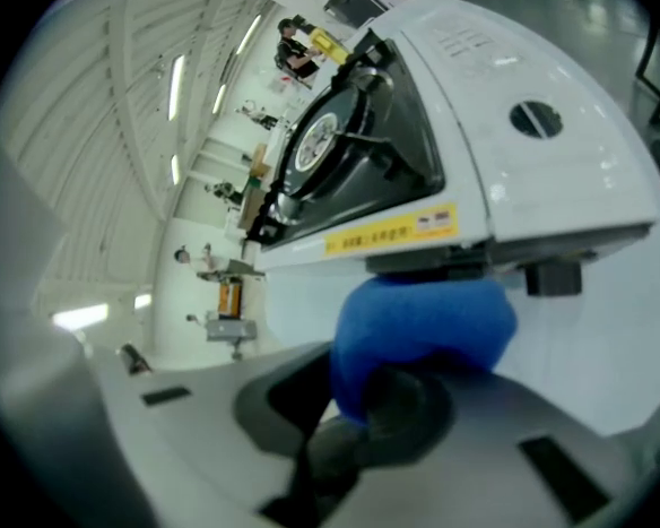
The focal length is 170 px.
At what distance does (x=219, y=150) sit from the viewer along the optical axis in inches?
190.82

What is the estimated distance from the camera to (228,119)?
4518mm

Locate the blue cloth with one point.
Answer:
[422,326]

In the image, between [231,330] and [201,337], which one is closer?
[231,330]

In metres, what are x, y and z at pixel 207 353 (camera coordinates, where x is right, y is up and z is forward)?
(-3.394, -2.438, 3.892)

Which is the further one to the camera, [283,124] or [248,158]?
[248,158]

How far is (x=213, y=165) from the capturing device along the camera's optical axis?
4826 millimetres

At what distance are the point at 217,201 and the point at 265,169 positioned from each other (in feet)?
6.29

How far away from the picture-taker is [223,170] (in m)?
5.05

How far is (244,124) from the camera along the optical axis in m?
4.88

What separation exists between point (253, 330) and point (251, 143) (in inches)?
249.91

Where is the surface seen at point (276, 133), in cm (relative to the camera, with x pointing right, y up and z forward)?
(-132.3, 298.0, 326.5)

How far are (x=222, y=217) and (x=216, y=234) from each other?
600mm

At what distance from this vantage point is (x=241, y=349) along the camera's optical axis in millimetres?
4334

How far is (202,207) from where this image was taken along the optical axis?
4655 mm

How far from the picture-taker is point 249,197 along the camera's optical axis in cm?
303.0

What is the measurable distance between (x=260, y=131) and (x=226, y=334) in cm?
679.1
